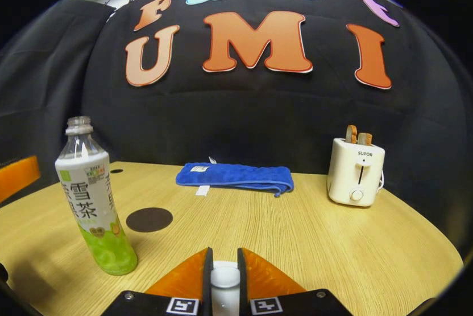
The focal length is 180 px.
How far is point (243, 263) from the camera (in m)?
0.12
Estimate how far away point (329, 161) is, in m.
0.55
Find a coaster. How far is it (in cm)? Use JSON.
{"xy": [148, 219], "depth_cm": 33.1}
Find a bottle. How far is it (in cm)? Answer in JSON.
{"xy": [91, 200], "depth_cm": 13.5}
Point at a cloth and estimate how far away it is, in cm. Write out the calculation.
Position in the image: (235, 176)
Endpoints: (176, 176), (292, 178)
Size in the image = √((292 - 176)² + (178 - 176)²) = 116 px
Physical size ≈ 35.6 cm
Distance from the camera = focal length · physical size / size in the image = 180 · 35.6 / 116 = 55.2 cm
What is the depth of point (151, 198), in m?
0.43
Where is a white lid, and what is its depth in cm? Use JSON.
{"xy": [225, 294], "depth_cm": 9.0}
